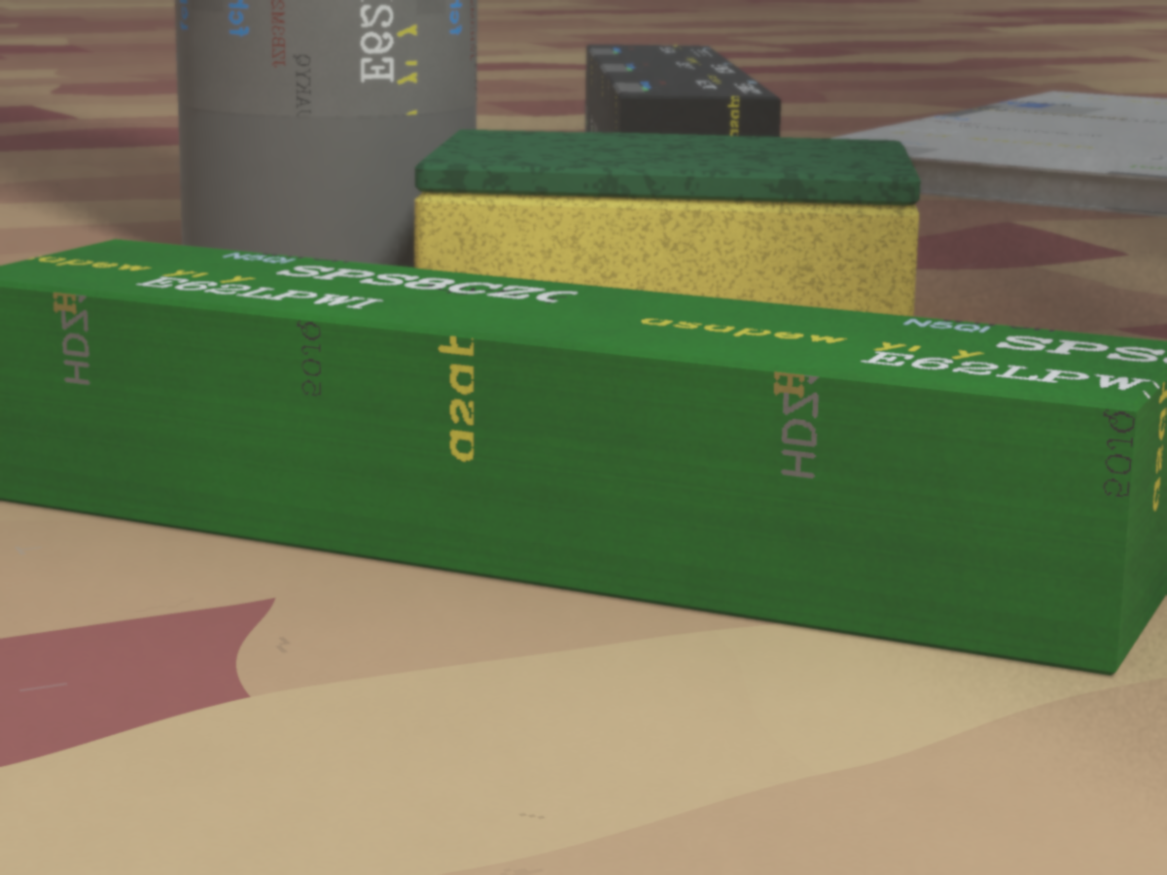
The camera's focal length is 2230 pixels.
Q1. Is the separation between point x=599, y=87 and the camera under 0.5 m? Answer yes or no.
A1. No.

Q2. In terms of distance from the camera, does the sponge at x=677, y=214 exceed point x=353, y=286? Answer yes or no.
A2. Yes.

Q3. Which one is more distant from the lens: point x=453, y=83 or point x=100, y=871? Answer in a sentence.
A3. Between point x=453, y=83 and point x=100, y=871, the object deeper in the scene is point x=453, y=83.

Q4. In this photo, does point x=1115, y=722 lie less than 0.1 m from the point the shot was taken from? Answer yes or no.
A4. No.

